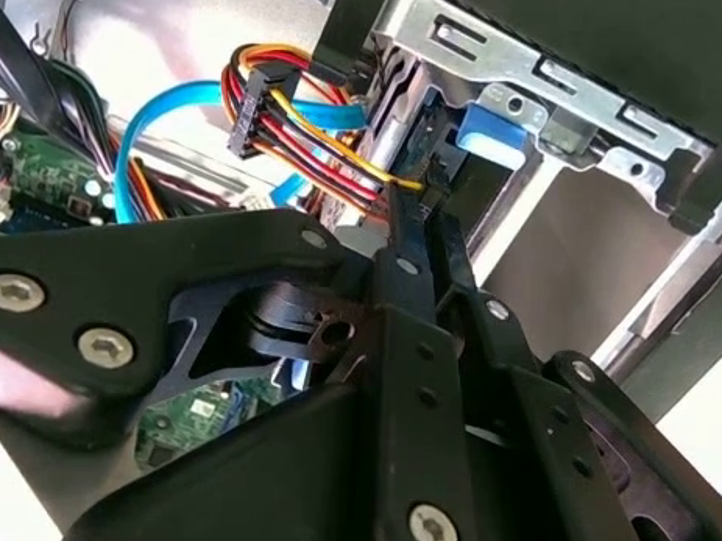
the point at (346, 356) observed depth = 10.2 centimeters
line length the point at (119, 298) to the point at (155, 253) = 1.2 centimeters
the point at (340, 471) depth from viewpoint = 7.5 centimeters
the point at (13, 373) distance from viewpoint = 6.6 centimeters
distance camera to the point at (155, 253) = 8.9 centimeters
depth at the point at (119, 298) = 7.8 centimeters
farther from viewpoint the point at (602, 147) vs the point at (162, 409) = the point at (162, 409)
